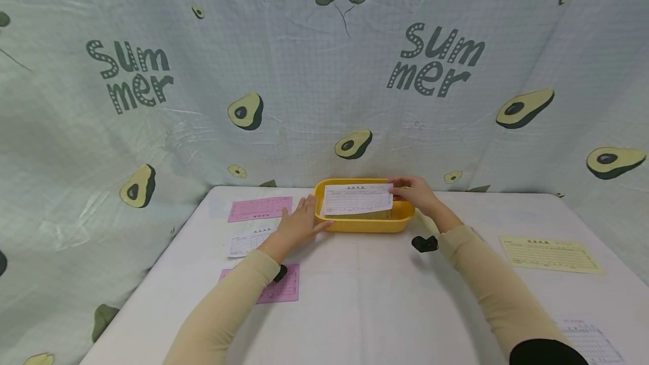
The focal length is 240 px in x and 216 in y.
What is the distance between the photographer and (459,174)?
2.159 feet

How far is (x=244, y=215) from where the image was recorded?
0.639 metres

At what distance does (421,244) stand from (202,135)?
22.99 inches

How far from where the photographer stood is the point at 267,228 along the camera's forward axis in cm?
61.1

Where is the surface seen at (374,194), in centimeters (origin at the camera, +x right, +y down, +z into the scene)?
(11.2, 3.0, 57.5)

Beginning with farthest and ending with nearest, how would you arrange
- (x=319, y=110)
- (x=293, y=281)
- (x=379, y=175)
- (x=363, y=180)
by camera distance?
(x=379, y=175) → (x=363, y=180) → (x=319, y=110) → (x=293, y=281)

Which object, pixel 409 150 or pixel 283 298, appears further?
pixel 409 150

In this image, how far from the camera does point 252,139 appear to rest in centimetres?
61.9

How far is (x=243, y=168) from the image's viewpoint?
2.292 ft

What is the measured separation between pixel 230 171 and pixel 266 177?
10.6cm

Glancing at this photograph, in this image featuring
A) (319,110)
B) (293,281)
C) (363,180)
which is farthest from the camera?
(363,180)

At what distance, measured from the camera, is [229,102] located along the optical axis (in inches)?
21.56

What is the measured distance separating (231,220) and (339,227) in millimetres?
285

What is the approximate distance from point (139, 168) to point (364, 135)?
0.486m

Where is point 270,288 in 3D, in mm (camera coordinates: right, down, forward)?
(-113, 232, 481)

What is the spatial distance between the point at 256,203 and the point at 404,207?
0.402 metres

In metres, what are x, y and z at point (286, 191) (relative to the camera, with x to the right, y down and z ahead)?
(-0.122, 0.027, 0.728)

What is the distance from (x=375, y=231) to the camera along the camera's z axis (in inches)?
22.94

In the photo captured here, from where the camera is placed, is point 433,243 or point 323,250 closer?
point 433,243

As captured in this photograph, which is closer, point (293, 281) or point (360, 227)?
point (293, 281)

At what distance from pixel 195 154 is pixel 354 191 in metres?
0.430

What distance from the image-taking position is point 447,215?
455 millimetres

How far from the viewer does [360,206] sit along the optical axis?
572 mm
